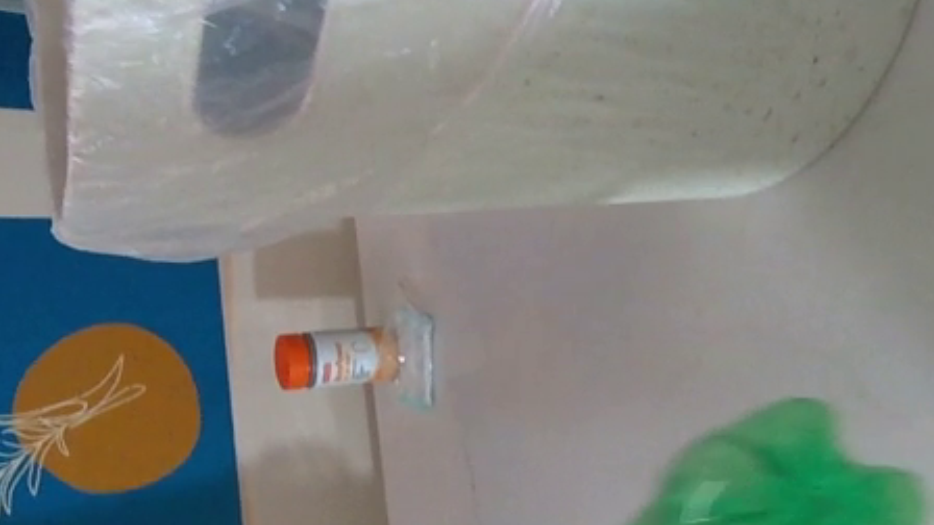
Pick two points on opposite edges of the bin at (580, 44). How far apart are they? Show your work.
Physical size: about 35.5 cm
Opposite edges: (32, 37), (903, 37)
Size in the image = 903 - 32 = 871 px
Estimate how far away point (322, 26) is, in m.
0.184
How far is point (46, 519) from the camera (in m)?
0.737
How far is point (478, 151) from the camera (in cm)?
24.5
